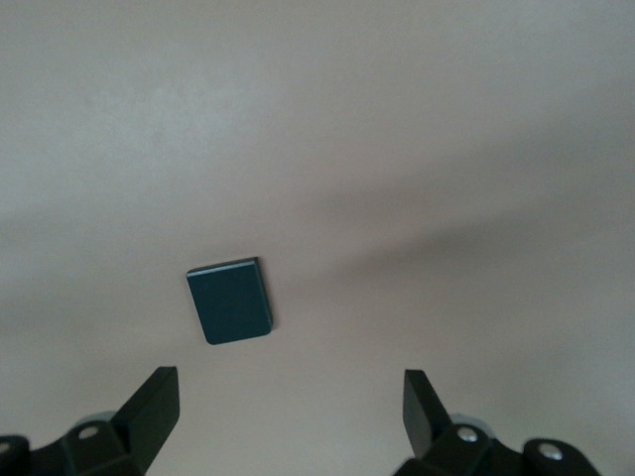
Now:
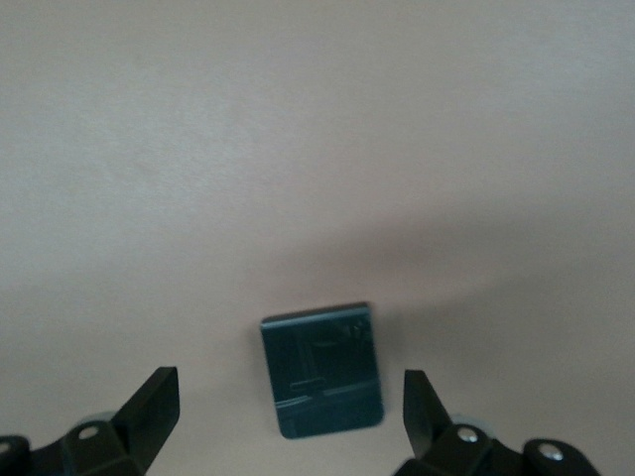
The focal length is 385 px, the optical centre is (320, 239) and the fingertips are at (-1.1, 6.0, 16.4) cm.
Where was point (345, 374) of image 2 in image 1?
[245, 303]
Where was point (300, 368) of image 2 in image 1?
[215, 300]
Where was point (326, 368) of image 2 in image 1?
[232, 299]
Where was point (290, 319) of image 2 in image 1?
[206, 270]
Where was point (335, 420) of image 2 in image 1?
[242, 332]
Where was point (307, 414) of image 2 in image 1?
[223, 329]
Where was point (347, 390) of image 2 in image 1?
[247, 313]
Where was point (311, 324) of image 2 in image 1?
[219, 272]
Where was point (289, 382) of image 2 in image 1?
[209, 310]
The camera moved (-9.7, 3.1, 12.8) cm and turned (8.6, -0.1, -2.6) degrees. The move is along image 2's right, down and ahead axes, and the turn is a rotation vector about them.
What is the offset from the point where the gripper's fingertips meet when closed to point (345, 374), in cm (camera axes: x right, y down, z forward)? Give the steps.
In image 1: (245, 303)
Lens distortion: small
With the camera's turn undone = (245, 303) rotated by (-8.6, 0.1, 2.6) degrees = (239, 361)
Parallax in x = 239 - 345 = -106 px
Pixels from centre = 239 - 320 = -81 px
Depth = (focal length · move right - pixels from centre · move ahead) / parallax = (385 · (-9.7) - (-81) · 12.8) / (-106) = (-3734.5 - (-1036.8)) / (-106) = -2697.7 / (-106) = 25.4 cm
Right of the camera = (x - centre x) · depth / focal length = (345 - 320) · 25.4 / 385 = 1.6 cm
Down from the camera = (y - centre y) · depth / focal length = (374 - 239) · 25.4 / 385 = 8.9 cm
Offset = (right, down, depth) - fingertips = (1.6, 8.9, 25.4) - (-1.1, 6.0, 16.4) = (2.7, 2.9, 9.0) cm
Between the fingers? no
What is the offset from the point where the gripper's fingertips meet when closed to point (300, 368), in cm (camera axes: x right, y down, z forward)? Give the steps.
In image 1: (215, 300)
Lens distortion: small
With the camera's turn undone = (215, 300) rotated by (-8.6, 0.1, 2.6) degrees = (208, 356)
Parallax in x = 208 - 300 = -92 px
Pixels from centre = 208 - 320 = -112 px
Depth = (focal length · move right - pixels from centre · move ahead) / parallax = (385 · (-9.7) - (-112) · 12.8) / (-92) = (-3734.5 - (-1433.6)) / (-92) = -2300.9 / (-92) = 25.0 cm
Right of the camera = (x - centre x) · depth / focal length = (300 - 320) · 25.0 / 385 = -1.3 cm
Down from the camera = (y - centre y) · depth / focal length = (368 - 239) · 25.0 / 385 = 8.4 cm
Offset = (right, down, depth) - fingertips = (-1.3, 8.4, 25.0) - (-1.1, 6.0, 16.4) = (-0.2, 2.4, 8.6) cm
Between the fingers? no
